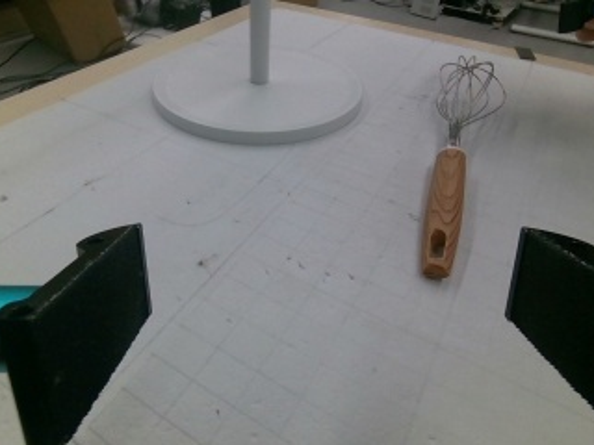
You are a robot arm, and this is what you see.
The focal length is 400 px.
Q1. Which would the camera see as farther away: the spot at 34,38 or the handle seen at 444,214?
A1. the spot at 34,38

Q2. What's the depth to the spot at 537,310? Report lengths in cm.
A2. 8.8 cm

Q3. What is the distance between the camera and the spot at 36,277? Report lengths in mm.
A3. 225 mm

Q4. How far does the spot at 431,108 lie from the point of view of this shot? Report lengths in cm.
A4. 41.6 cm

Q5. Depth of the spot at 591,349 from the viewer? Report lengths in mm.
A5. 73 mm

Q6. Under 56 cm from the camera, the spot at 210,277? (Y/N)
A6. Y

